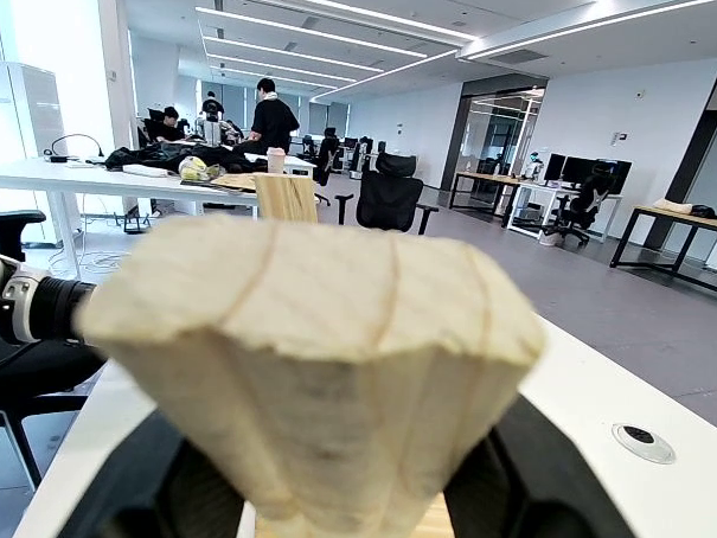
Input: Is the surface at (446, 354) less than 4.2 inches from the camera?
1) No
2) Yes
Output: 2
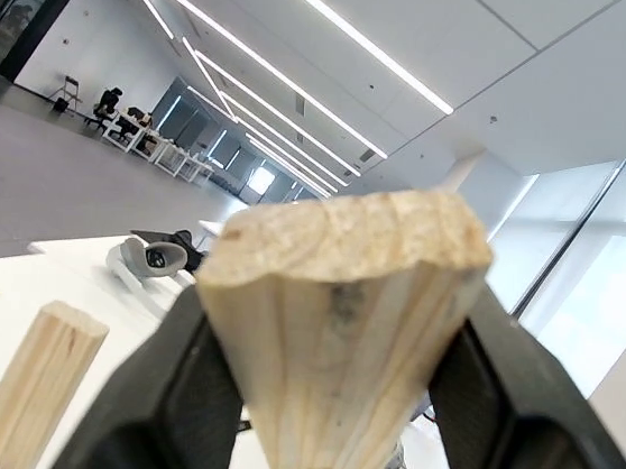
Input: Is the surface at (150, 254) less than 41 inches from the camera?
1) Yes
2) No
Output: 1
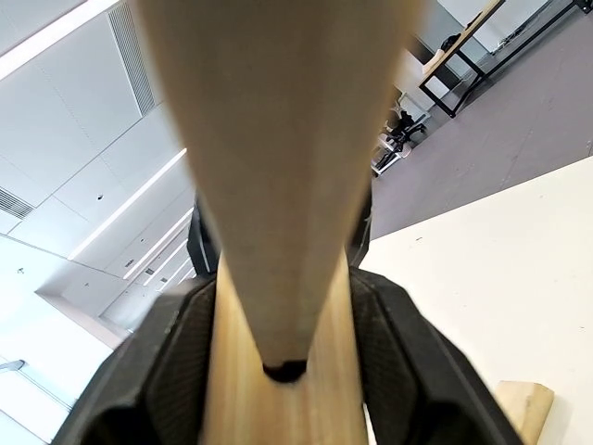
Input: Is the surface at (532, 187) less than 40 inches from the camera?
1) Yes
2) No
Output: 1
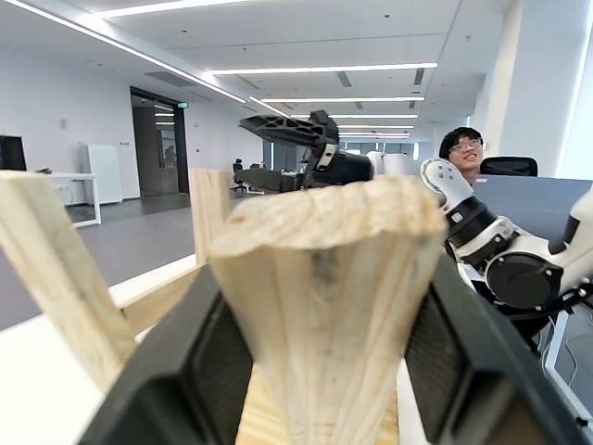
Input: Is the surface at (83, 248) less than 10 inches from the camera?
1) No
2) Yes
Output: 2
